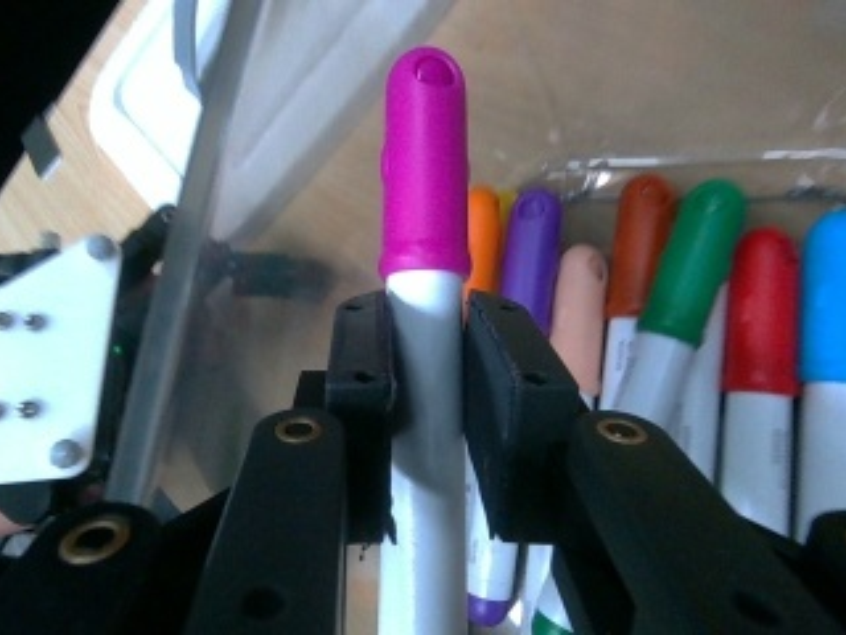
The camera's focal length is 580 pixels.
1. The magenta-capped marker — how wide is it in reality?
0.6 in
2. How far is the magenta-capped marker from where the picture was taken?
4.0 in
